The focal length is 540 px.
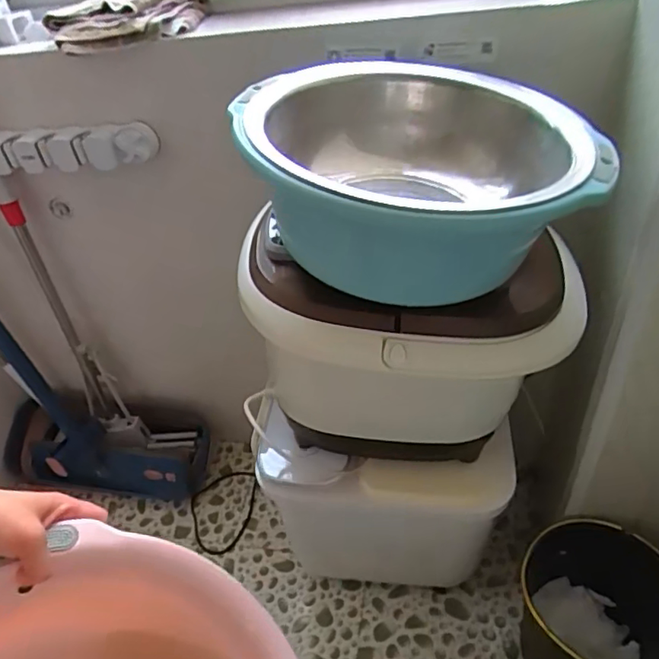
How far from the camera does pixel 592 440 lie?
78.9 centimetres

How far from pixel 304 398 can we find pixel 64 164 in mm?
558

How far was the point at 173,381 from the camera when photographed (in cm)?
124.1

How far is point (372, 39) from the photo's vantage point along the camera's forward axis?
0.70 m

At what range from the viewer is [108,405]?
123.4cm

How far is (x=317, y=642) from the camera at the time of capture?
981 millimetres

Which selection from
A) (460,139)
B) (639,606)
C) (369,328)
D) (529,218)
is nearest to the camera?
(529,218)

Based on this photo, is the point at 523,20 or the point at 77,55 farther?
the point at 77,55

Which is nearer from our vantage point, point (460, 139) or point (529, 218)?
point (529, 218)

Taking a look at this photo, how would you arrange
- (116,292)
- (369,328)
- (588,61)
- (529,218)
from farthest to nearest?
(116,292) → (588,61) → (369,328) → (529,218)

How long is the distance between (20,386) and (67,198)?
0.50 metres

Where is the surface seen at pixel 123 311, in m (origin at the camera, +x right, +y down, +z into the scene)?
(-0.429, -0.037, 1.133)

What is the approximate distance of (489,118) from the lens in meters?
0.62

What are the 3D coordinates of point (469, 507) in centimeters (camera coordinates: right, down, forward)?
(20.0, 25.3, 77.3)

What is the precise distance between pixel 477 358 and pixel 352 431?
209mm

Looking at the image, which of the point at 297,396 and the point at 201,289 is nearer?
the point at 297,396

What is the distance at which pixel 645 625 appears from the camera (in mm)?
894

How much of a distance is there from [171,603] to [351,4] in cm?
80.9

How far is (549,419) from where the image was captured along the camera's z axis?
1052 mm

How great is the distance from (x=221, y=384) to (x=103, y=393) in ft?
0.86

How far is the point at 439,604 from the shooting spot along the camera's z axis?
1015 millimetres

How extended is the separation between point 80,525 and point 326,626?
70.4 cm

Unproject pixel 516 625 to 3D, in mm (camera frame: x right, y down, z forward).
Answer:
(337, 533, 980)
